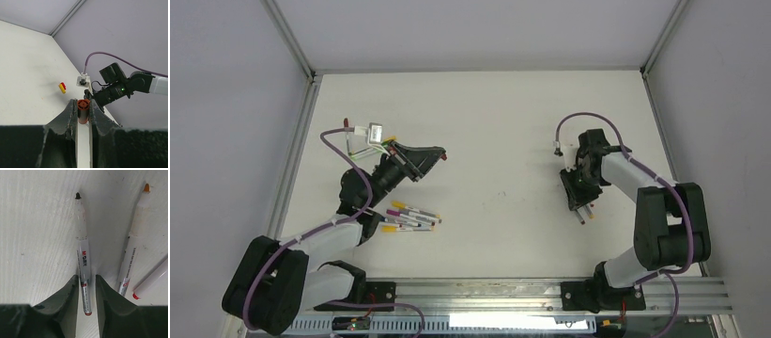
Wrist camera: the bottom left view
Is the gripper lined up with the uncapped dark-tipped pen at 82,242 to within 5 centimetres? yes
